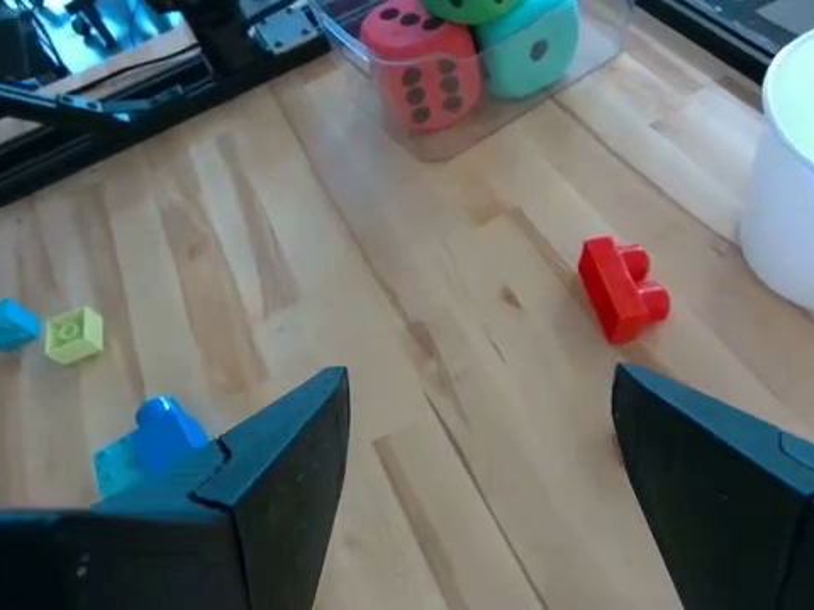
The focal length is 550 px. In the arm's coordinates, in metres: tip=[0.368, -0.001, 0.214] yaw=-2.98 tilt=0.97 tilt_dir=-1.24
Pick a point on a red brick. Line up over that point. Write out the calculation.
Red brick: at (624, 288)
Spot straight below the gripper: (557, 565)
Offset right in the image ≈ 0.058 m
Offset up in the image ≈ 0.148 m
Image right, in the arm's axes = (cos(yaw), sin(yaw)) = (cos(-2.98), sin(-2.98)) = (-0.987, -0.161)
Image up, in the arm's axes = (-sin(yaw), cos(yaw)) = (0.161, -0.987)
Move = offset right × image right + offset up × image up = 0.058 × (-0.987, -0.161) + 0.148 × (0.161, -0.987) = (-0.033, -0.155) m
Goal = tip + move = (0.368, -0.001) + (-0.033, -0.155) = (0.335, -0.156) m
Distance to move = √((-0.033)² + (-0.155)²) = 0.158 m
Lined up before the move (within 0.02 m)? 0.158 ≥ 0.02, so no
